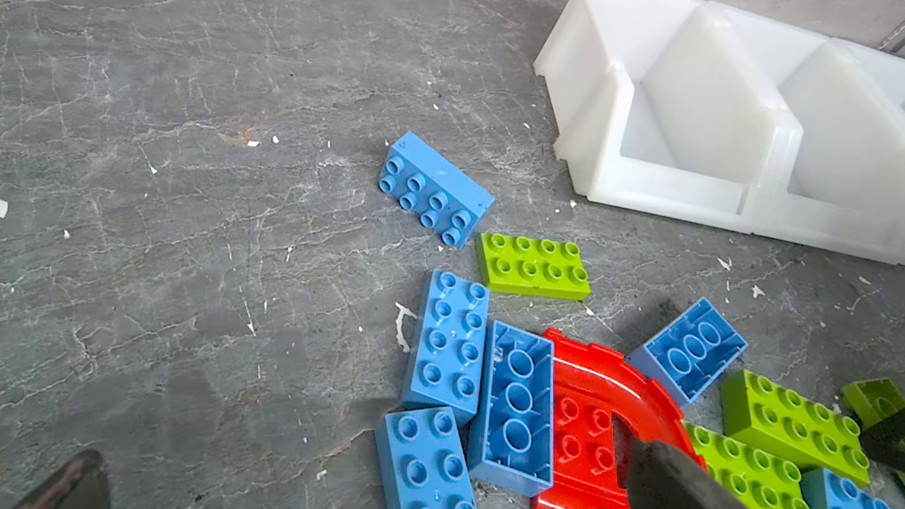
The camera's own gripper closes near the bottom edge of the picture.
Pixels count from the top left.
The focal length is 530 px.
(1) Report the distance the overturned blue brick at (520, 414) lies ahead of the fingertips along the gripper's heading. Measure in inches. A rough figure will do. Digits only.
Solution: 4
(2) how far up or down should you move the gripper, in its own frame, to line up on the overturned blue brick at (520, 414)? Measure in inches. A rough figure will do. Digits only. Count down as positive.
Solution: 4
